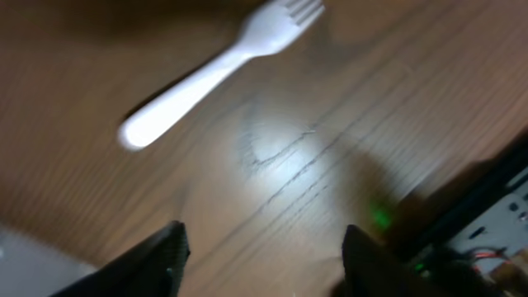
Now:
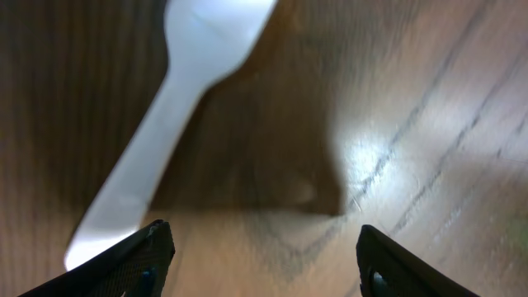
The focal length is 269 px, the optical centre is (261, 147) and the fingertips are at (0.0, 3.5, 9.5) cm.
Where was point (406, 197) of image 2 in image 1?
[321, 146]
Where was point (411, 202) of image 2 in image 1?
[322, 150]
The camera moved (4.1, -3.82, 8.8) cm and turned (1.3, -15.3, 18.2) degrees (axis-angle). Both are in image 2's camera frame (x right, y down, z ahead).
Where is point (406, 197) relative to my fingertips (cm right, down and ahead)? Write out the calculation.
Match in image 1: (321, 146)
Lens distortion: small
Corrected for the turn = (321, 146) rotated by (-1.3, 15.3, -18.2) degrees = (399, 120)
Parallax in y = 120 − 197 = -77 px
Pixels from centre = 120 − 147 = -27 px
Depth = (focal length × move down − pixels from centre × move ahead) / parallax = (269 × (-3.82) − (-27) × 8.8) / (-77) = (-1027.58 − (-237.6)) / (-77) = -789.98 / (-77) = 10.3 cm
Right of the camera = (x − centre x) × depth / focal length = (406 − 261) × 10.3 / 269 = 5.6 cm
Down from the camera = (y − centre y) × depth / focal length = (197 − 147) × 10.3 / 269 = 1.9 cm
From the fingertips = (right, down, depth) − fingertips = (5.6, 1.9, 10.3) − (0.0, 3.5, 9.5) = (5.6, -1.6, 0.8) cm
Between the fingers? no
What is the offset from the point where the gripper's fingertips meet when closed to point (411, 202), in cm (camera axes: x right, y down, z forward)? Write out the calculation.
Match in image 1: (322, 150)
Lens distortion: small
Corrected for the turn = (322, 150) rotated by (-1.3, 15.3, -18.2) degrees = (402, 123)
Parallax in y = 123 − 202 = -79 px
Pixels from centre = 123 − 147 = -24 px
Depth = (focal length × move down − pixels from centre × move ahead) / parallax = (269 × (-3.82) − (-24) × 8.8) / (-79) = (-1027.58 − (-211.2)) / (-79) = -816.38 / (-79) = 10.3 cm
Right of the camera = (x − centre x) × depth / focal length = (411 − 261) × 10.3 / 269 = 5.7 cm
Down from the camera = (y − centre y) × depth / focal length = (202 − 147) × 10.3 / 269 = 2.1 cm
From the fingertips = (right, down, depth) − fingertips = (5.7, 2.1, 10.3) − (0.0, 3.5, 9.5) = (5.7, -1.4, 0.8) cm
Between the fingers? no
